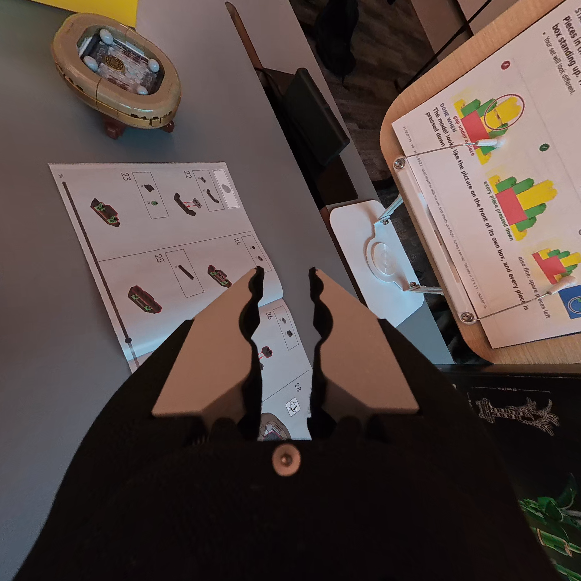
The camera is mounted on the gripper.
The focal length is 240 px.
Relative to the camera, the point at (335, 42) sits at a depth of 175.8 centimetres.
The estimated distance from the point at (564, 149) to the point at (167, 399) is 36.0 centimetres.
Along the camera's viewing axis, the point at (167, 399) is 6.6 centimetres out.
